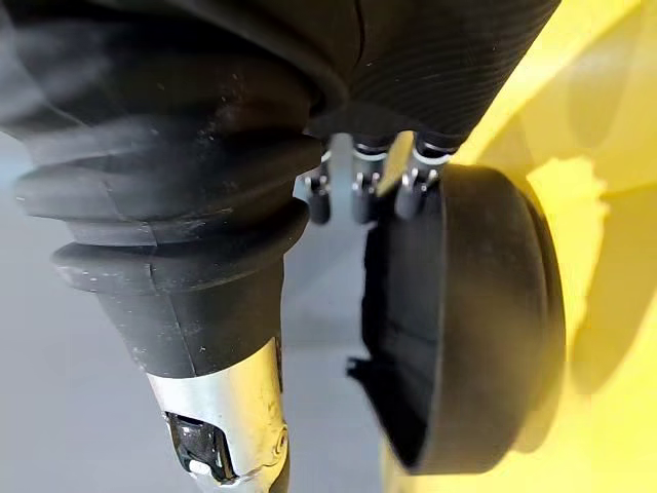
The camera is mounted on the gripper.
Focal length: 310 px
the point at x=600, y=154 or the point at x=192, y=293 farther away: the point at x=600, y=154
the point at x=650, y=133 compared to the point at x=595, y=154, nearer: the point at x=650, y=133
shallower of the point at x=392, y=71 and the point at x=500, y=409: the point at x=392, y=71
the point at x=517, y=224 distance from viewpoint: 186 mm
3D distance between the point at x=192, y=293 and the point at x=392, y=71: 63 mm
